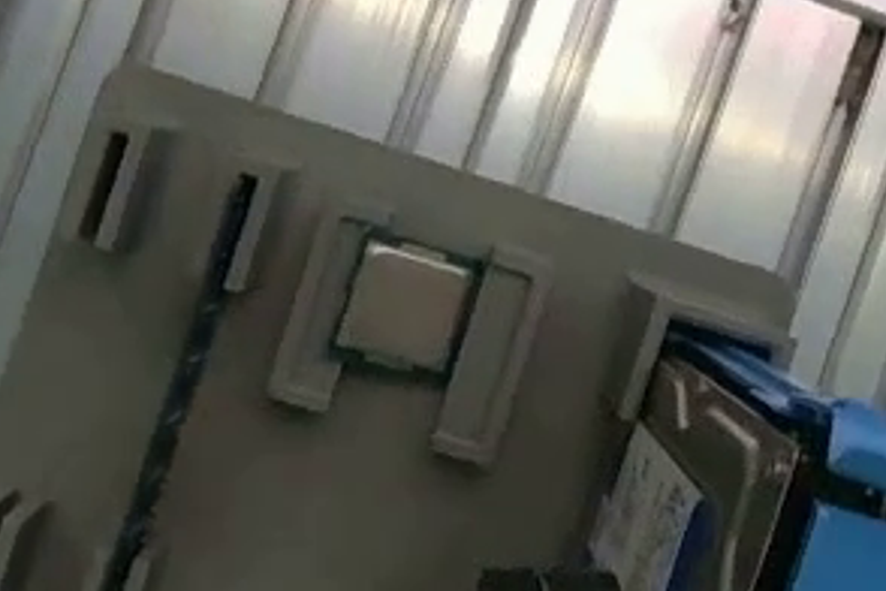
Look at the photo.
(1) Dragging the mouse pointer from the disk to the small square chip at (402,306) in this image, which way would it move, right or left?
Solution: left
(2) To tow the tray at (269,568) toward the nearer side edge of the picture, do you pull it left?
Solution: yes
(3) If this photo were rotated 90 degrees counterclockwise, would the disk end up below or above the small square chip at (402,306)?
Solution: above
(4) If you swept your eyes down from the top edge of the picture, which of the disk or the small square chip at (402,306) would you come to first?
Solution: the small square chip
